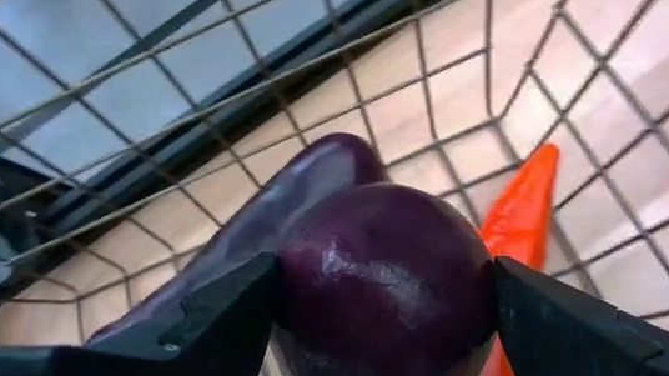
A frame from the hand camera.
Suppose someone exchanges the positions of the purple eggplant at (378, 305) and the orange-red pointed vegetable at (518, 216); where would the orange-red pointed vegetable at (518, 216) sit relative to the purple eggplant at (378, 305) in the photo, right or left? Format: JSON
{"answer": "left"}
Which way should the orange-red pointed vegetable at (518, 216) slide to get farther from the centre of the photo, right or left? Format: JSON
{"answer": "right"}
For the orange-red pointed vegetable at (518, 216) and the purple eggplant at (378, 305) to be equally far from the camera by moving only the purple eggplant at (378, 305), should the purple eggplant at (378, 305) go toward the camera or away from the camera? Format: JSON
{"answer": "away from the camera"}
